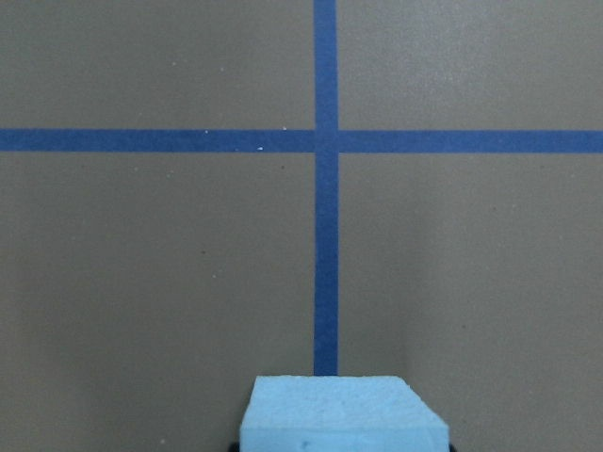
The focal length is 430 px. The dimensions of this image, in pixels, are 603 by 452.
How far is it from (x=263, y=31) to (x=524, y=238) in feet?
0.472

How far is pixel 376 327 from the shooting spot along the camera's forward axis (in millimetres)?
181

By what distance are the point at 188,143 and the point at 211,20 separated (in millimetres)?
56

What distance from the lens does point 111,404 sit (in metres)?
0.178

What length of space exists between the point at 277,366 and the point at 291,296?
29 mm

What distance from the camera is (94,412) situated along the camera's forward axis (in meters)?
0.178

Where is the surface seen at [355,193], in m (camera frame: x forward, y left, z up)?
(0.186, -0.023, 0.013)

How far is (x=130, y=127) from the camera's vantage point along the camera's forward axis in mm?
188

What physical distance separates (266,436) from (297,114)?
127mm

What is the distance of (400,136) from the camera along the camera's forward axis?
0.188 m

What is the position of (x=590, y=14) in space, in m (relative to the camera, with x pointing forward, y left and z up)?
(0.192, -0.129, 0.094)

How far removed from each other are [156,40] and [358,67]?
3.51 inches

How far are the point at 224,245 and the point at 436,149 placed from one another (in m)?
0.100

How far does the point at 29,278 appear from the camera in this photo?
18.2 centimetres

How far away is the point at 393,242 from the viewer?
18.4 centimetres

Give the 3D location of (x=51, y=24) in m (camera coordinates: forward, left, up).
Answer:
(0.191, 0.111, 0.088)

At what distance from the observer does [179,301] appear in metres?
0.182

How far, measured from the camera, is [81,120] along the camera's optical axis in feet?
0.616
